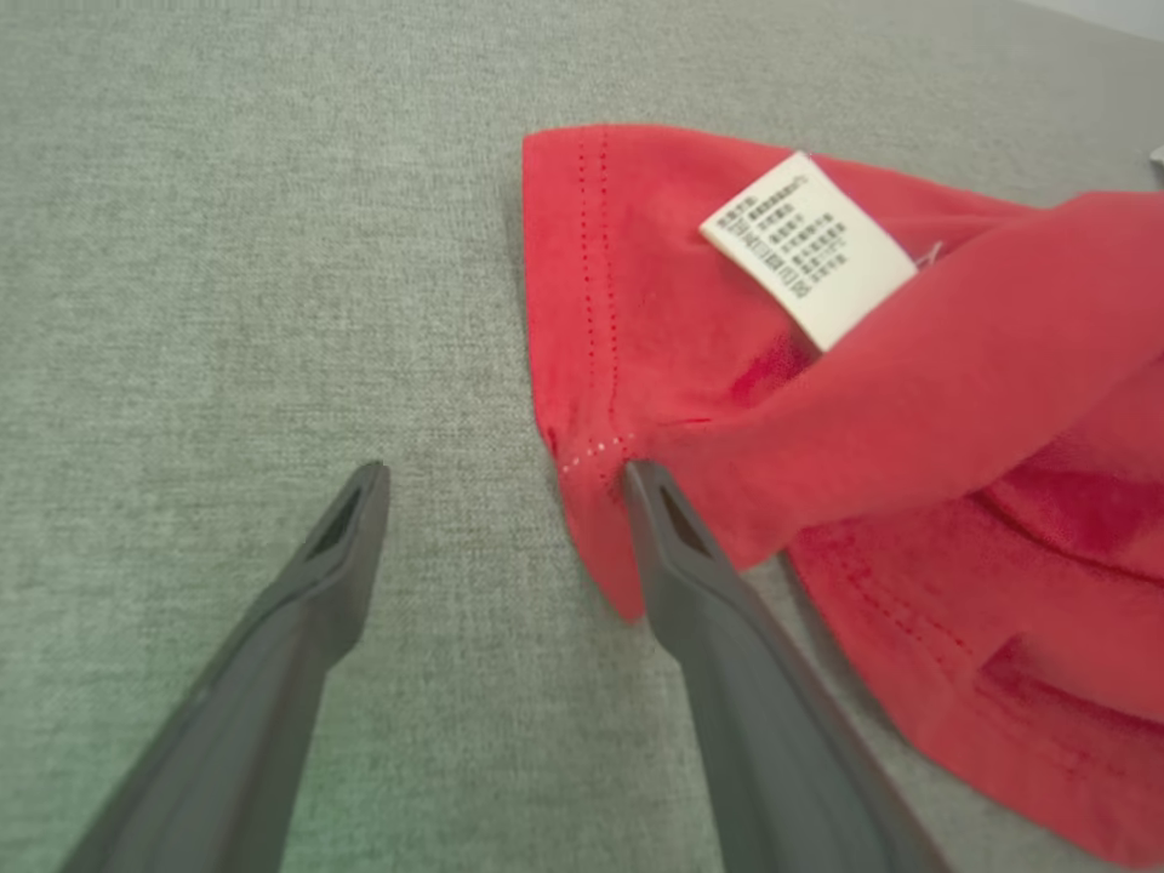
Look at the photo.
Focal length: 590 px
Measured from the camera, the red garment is 9.7 centimeters away.
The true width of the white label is 3.3 centimeters.
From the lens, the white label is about 11.0 centimeters away.
